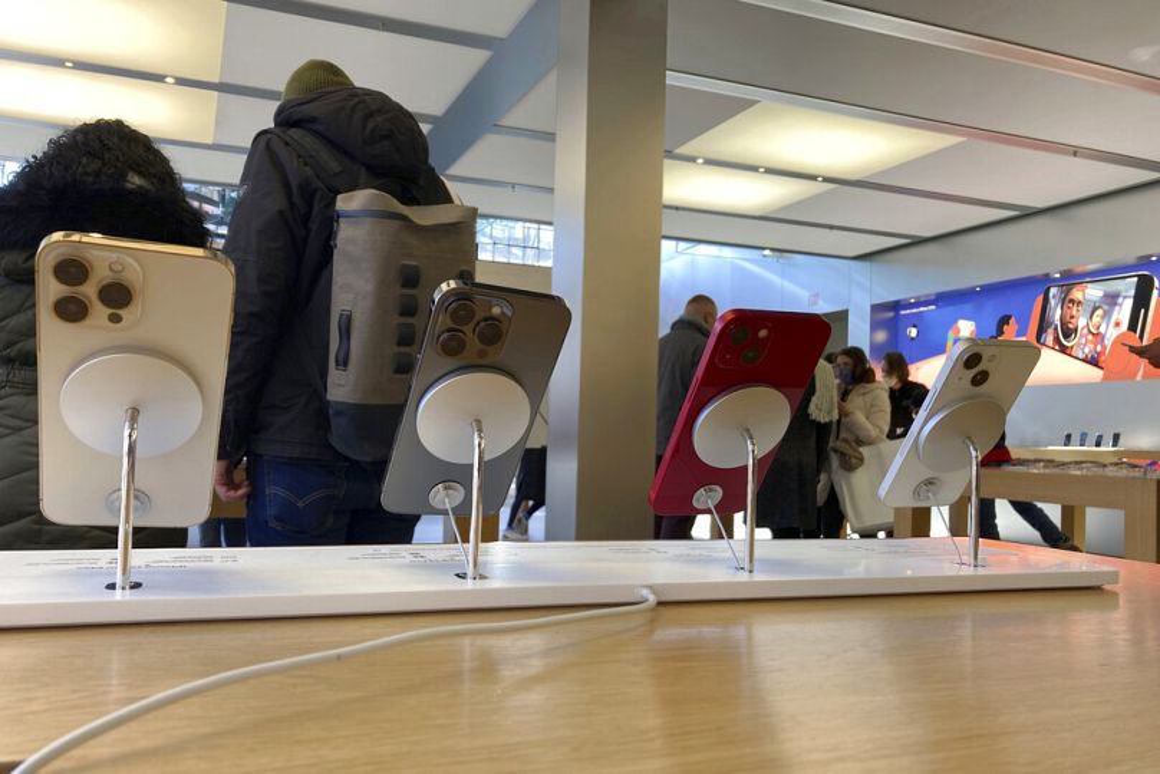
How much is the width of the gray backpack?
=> roughly 0.27 m
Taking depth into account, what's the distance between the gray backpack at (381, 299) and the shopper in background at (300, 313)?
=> Best guess: 0.34 m.
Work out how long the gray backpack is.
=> 0.52 m or so.
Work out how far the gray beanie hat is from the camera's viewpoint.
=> Maybe 3.03 m.
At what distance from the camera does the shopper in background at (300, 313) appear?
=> Close to 2.71 m.
